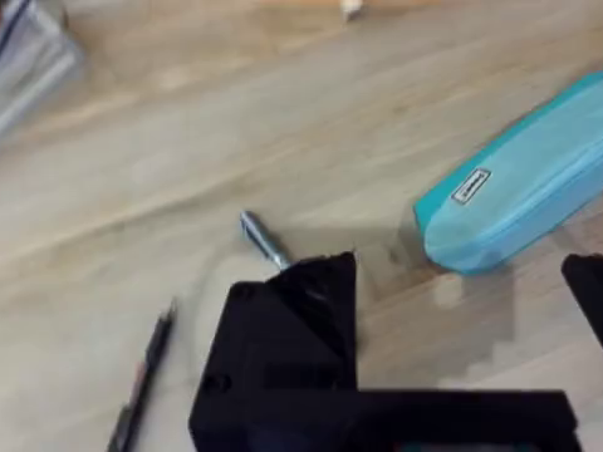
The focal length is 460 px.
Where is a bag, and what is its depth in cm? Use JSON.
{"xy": [555, 163], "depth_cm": 30.2}
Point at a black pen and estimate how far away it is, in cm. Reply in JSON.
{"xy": [141, 384], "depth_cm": 36.0}
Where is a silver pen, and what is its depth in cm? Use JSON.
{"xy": [264, 239], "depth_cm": 37.5}
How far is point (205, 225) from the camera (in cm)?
38.2
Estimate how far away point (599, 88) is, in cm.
35.2
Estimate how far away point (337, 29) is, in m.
0.403
